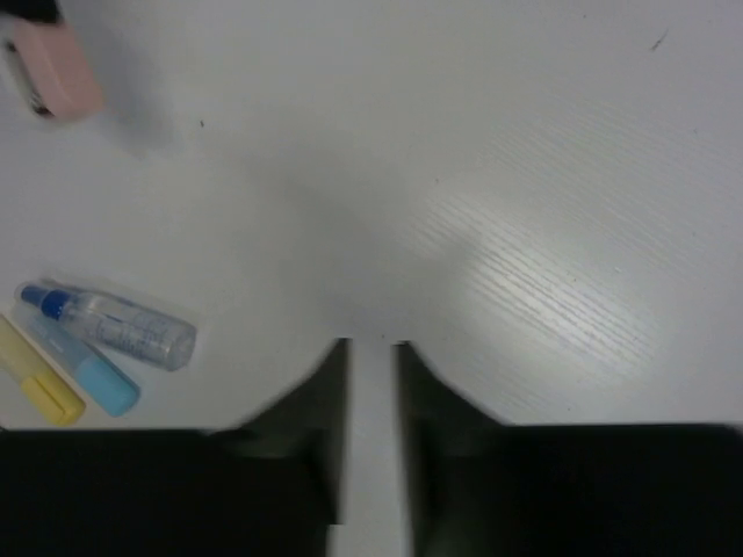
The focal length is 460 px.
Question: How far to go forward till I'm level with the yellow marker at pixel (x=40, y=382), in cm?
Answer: 8.8 cm

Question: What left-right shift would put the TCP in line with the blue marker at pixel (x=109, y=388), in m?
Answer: left: 0.191 m

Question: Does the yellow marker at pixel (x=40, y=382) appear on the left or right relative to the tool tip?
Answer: left

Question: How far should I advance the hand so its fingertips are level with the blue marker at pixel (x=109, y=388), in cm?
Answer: 7.8 cm

